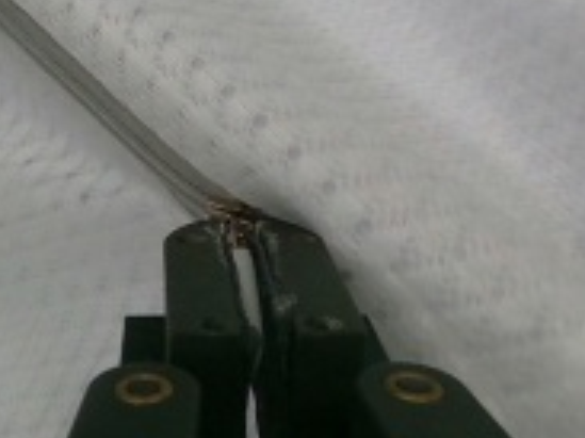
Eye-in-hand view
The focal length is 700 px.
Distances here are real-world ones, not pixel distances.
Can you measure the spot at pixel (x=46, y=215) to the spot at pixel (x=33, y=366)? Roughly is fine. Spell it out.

Thirty-one millimetres.

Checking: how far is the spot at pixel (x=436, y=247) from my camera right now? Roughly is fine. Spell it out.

Ninety-nine millimetres.

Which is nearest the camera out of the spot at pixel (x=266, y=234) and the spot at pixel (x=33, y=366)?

The spot at pixel (x=266, y=234).

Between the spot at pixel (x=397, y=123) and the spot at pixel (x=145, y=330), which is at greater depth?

The spot at pixel (x=397, y=123).

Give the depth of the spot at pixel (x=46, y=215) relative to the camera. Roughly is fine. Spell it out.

One hundred thirty-six millimetres.

